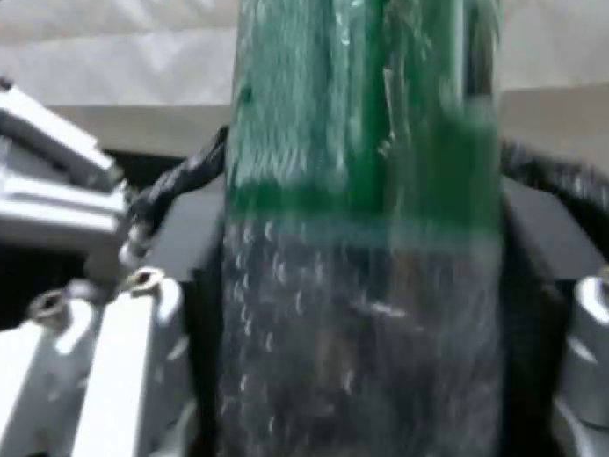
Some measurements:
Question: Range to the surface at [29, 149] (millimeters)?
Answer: I'd estimate 142 millimeters.

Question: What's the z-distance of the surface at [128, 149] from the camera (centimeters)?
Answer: Close to 34.7 centimeters.

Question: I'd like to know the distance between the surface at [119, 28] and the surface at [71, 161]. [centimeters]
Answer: Close to 15.6 centimeters.

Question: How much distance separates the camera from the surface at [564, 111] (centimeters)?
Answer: Somewhere near 22.3 centimeters.

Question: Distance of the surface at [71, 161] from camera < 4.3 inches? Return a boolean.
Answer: False

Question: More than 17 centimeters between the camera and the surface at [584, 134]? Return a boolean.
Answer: True

